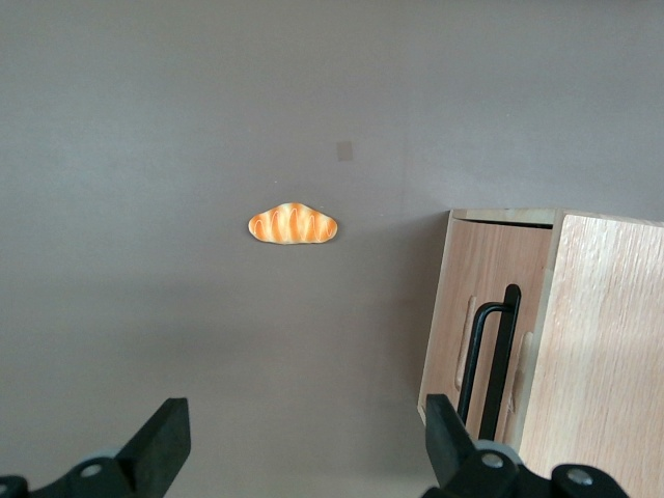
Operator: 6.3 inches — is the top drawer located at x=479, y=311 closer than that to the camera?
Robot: No
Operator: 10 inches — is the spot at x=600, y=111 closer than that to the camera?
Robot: No
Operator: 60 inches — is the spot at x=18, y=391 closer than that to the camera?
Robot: Yes
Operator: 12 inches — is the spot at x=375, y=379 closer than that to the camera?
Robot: No
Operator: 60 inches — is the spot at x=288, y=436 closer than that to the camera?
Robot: Yes
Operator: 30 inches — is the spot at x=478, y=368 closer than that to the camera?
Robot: Yes
